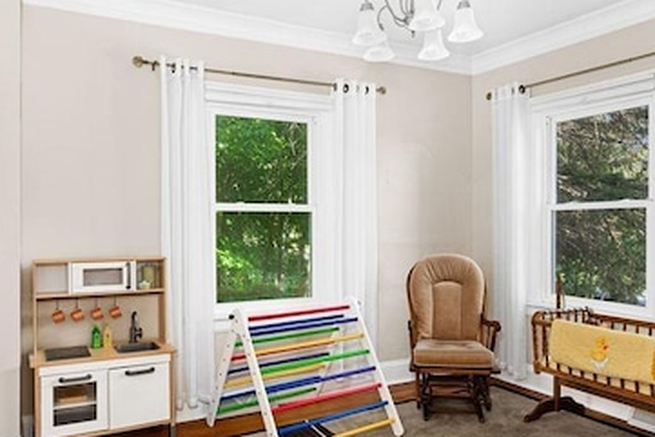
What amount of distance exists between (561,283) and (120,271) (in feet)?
9.34

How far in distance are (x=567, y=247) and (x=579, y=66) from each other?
4.22 feet

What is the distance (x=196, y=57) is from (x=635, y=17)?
277 cm

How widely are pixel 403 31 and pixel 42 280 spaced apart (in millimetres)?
2857

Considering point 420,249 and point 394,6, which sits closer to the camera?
point 394,6

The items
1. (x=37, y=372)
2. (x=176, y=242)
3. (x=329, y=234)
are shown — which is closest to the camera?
(x=37, y=372)

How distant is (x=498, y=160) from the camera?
456 cm

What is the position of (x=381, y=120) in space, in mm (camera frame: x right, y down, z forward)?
(417, -750, 4545)

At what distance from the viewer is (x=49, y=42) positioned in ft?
11.1

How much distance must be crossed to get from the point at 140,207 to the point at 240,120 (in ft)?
3.08

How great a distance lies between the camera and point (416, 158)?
4.71 metres

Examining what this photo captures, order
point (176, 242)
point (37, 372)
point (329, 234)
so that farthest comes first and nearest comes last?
point (329, 234), point (176, 242), point (37, 372)

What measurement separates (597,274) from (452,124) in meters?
1.62

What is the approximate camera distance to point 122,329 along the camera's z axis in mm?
3587

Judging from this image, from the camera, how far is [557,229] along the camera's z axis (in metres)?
4.42

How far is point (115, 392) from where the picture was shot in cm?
319

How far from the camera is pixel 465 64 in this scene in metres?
4.92

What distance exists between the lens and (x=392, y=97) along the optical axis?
4597 mm

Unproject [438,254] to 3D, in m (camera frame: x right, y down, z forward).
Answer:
(0.85, 0.28, 4.58)

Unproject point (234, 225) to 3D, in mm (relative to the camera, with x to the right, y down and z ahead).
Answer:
(-636, 49, 4108)

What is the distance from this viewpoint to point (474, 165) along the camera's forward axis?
496cm

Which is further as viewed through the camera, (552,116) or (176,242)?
(552,116)

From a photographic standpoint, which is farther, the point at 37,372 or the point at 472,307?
the point at 472,307
